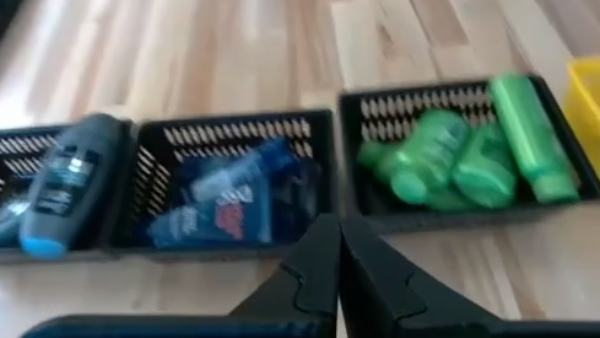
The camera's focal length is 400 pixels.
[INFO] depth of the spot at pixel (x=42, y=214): 25.5cm
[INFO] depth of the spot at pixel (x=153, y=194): 31.9cm
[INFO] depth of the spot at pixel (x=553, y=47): 40.0cm
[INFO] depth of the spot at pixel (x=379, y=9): 46.3cm
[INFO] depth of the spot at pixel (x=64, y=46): 48.7cm
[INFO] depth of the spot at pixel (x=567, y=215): 29.7cm
